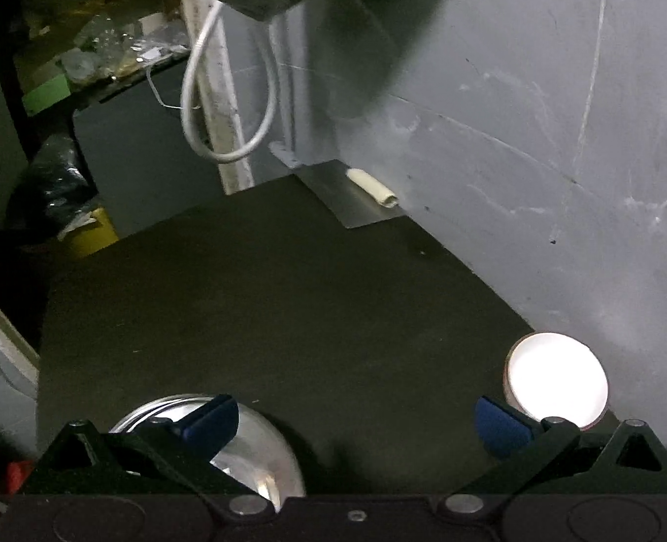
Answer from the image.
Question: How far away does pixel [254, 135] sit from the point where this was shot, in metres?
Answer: 0.721 metres

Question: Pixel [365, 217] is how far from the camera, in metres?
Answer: 0.440 metres

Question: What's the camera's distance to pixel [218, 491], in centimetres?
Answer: 5.8 centimetres

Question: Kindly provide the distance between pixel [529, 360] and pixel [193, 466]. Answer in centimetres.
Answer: 25.0 centimetres

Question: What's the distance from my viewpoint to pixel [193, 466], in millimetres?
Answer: 67 millimetres

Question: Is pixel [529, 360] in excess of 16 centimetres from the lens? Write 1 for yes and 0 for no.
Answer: 1

